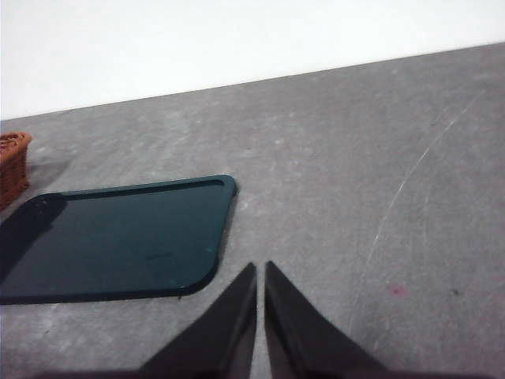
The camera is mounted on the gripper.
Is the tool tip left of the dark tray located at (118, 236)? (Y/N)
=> N
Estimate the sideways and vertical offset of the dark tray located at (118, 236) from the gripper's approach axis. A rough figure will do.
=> left by 14 centimeters / down by 10 centimeters
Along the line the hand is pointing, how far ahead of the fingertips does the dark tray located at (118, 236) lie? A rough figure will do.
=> approximately 21 centimeters
